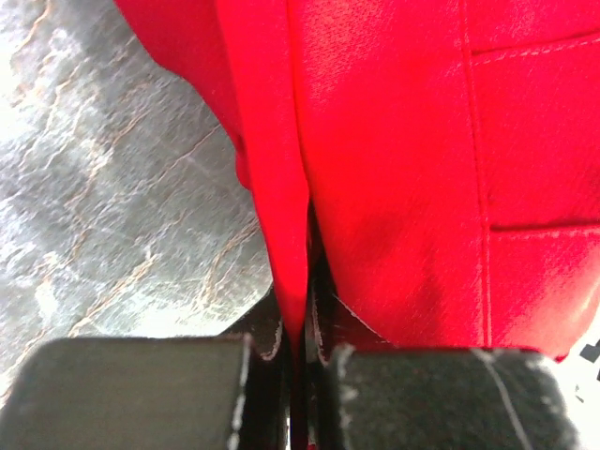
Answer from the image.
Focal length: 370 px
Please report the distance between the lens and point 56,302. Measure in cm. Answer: 11.4
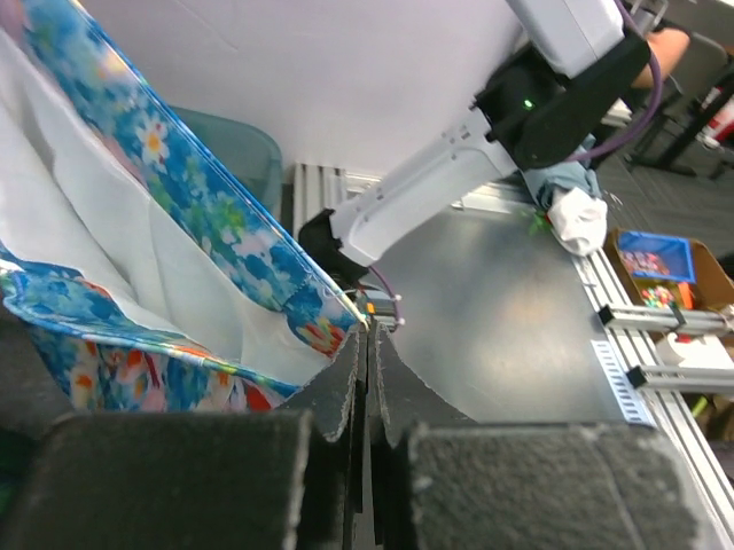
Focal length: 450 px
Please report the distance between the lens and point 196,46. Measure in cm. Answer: 61.6
